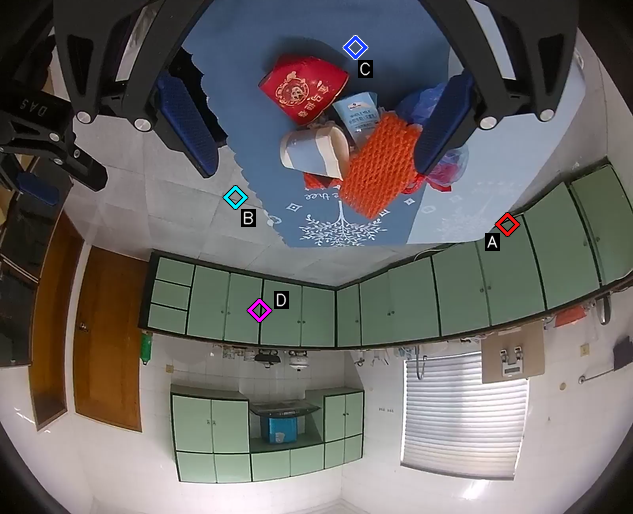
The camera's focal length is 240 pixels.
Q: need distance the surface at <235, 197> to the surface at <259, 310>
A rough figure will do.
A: Taking depth into account, the surface at <235, 197> and the surface at <259, 310> are 5 ft apart.
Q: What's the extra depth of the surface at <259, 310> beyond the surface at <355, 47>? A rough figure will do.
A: Measured from the camera, the surface at <259, 310> sits behind the surface at <355, 47> by 7 ft.
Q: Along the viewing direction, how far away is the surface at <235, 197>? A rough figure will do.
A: The surface at <235, 197> appears at a camera distance of 4 ft.
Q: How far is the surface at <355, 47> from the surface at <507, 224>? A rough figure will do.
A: Going straight from the surface at <355, 47> to the surface at <507, 224> covers 6 ft.
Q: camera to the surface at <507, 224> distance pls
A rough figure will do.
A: The camera's distance to the surface at <507, 224> comes out to 4 ft.
